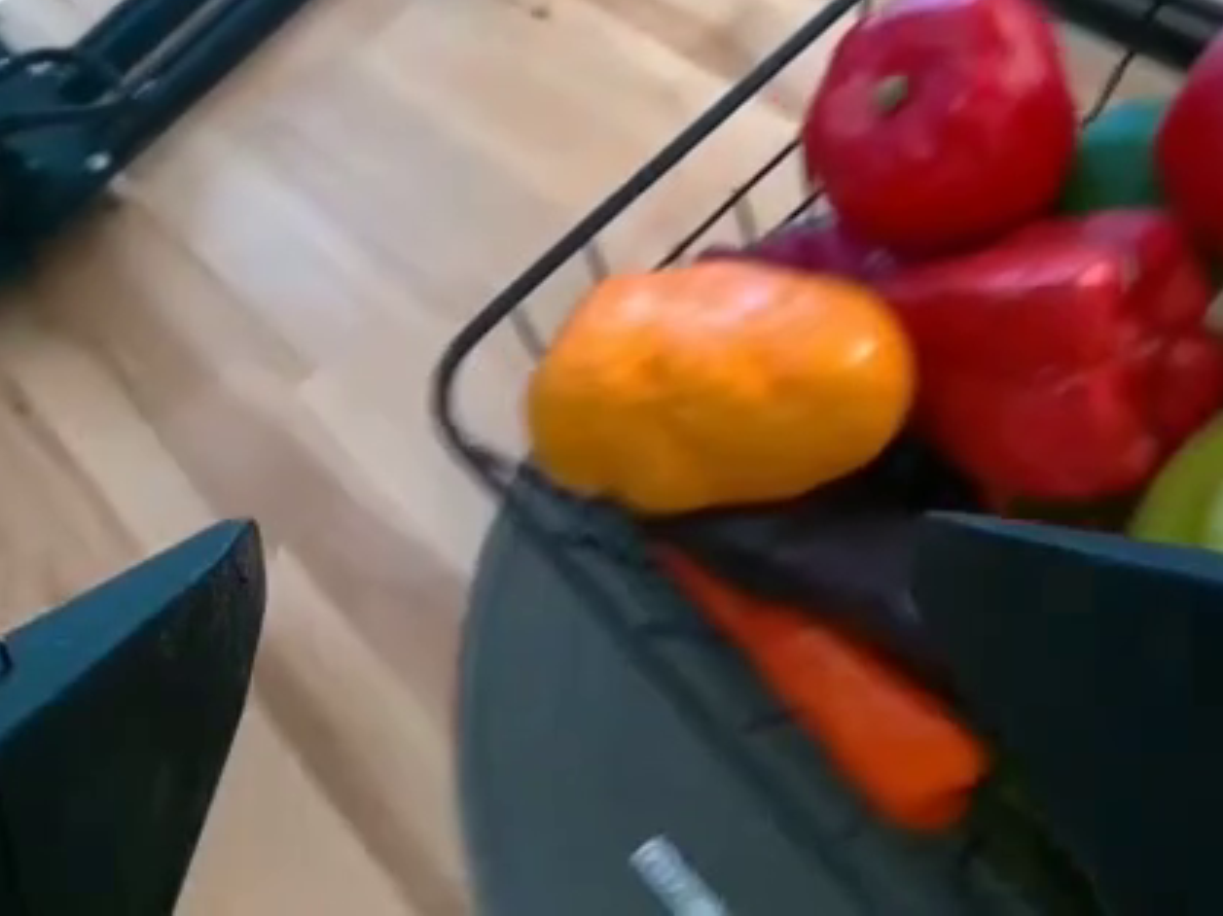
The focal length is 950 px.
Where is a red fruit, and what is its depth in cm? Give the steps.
Pixel: (938, 138)
Edges: (888, 7), (994, 234)
Size in pixels = sqrt((994 - 888)**2 + (234 - 7)**2) = 251 px
True size ~ 6.4 cm
Distance from the camera = focal length * true size / size in pixels = 950 * 6.4 / 251 = 24.2 cm
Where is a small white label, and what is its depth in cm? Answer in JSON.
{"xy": [658, 862], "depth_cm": 29.3}
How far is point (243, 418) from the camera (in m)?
0.401
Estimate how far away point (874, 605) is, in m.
0.228
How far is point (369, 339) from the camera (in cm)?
40.1
